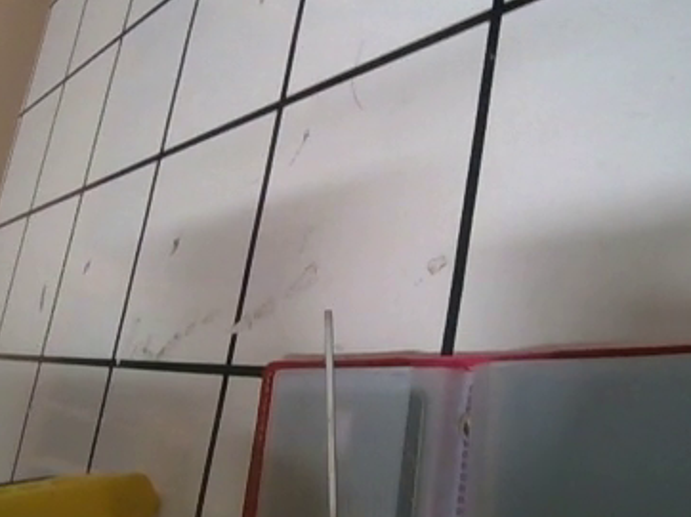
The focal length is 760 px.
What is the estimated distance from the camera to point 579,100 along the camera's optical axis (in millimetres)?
176

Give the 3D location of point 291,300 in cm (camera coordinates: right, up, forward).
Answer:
(-1.7, -1.4, 24.1)

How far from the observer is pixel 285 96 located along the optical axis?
281 mm

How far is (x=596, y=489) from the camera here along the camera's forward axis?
5.41 inches

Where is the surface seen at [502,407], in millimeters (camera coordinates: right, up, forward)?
(33, -32, 160)

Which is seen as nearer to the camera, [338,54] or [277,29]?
[338,54]

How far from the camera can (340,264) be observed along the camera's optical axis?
0.741ft

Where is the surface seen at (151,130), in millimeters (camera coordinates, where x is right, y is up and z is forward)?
(-97, 63, 376)

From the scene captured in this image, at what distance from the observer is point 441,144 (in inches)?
8.16

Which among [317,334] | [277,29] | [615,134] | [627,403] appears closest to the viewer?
[627,403]

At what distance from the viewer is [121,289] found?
35.0 centimetres

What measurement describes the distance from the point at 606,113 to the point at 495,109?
0.110 ft

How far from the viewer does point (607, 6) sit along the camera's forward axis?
0.583ft

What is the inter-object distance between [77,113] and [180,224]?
21.3cm

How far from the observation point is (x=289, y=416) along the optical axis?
0.21m

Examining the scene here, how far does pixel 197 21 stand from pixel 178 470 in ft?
0.72

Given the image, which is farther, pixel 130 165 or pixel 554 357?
pixel 130 165

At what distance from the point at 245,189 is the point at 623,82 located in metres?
0.15

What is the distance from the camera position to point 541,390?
154 millimetres

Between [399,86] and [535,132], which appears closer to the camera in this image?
[535,132]

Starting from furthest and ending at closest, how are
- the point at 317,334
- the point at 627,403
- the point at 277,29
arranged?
the point at 277,29 > the point at 317,334 > the point at 627,403

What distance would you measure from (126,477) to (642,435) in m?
0.19

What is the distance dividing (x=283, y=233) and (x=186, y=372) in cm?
6.8
